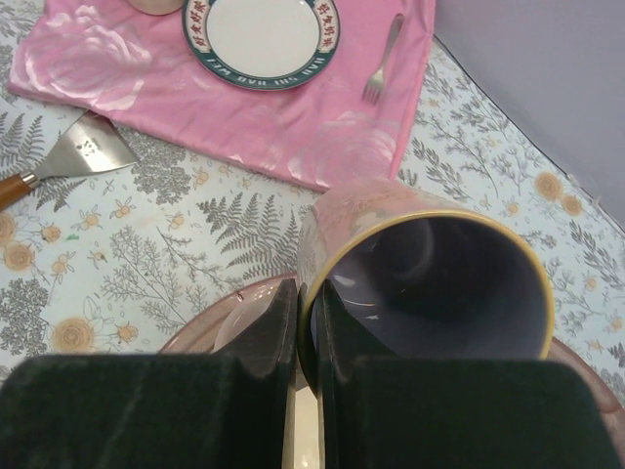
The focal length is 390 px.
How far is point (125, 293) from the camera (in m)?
0.415
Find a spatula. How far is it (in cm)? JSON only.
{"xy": [92, 147], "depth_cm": 44.0}
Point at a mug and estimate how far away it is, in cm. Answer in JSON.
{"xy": [441, 280], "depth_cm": 20.6}
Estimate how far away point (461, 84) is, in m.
0.533
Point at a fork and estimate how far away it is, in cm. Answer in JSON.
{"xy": [374, 87], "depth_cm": 50.6}
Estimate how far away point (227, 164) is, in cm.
46.1
